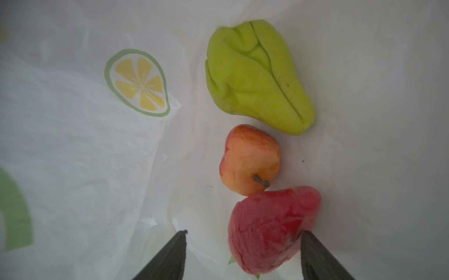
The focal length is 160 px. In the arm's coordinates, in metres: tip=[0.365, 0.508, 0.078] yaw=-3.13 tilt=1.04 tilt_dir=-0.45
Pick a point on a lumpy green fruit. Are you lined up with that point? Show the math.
Lumpy green fruit: at (255, 86)
Spot straight below the gripper: (228, 228)
Error right in the picture ≈ 0.002 m
Error up in the picture ≈ 0.081 m
Picture right, in the arm's axes = (cos(yaw), sin(yaw)) = (cos(-3.13), sin(-3.13)) = (-1.000, -0.012)
Picture up, in the arm's axes = (-sin(yaw), cos(yaw)) = (0.012, -1.000)
Move = error right × picture right + error up × picture up = 0.002 × (-1.000, -0.012) + 0.081 × (0.012, -1.000) = (-0.001, -0.081) m
New position = tip + move = (0.365, 0.508) + (-0.001, -0.081) = (0.364, 0.427) m
Length of the move = √((-0.001)² + (-0.081)²) = 0.081 m
Lined up (within 0.02 m)? 0.081 ≥ 0.02, so no
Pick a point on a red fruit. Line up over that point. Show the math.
Red fruit: at (267, 236)
Spot straight below the gripper: (228, 228)
Error right in the picture ≈ 0.022 m
Error up in the picture ≈ 0.004 m
Picture right, in the arm's axes = (cos(yaw), sin(yaw)) = (cos(-3.13), sin(-3.13)) = (-1.000, -0.012)
Picture up, in the arm's axes = (-sin(yaw), cos(yaw)) = (0.012, -1.000)
Move = error right × picture right + error up × picture up = 0.022 × (-1.000, -0.012) + 0.004 × (0.012, -1.000) = (-0.022, -0.004) m
New position = tip + move = (0.365, 0.508) + (-0.022, -0.004) = (0.343, 0.504) m
Length of the move = √((-0.022)² + (-0.004)²) = 0.022 m
Lined up already (within 0.02 m)? 0.022 ≥ 0.02, so no
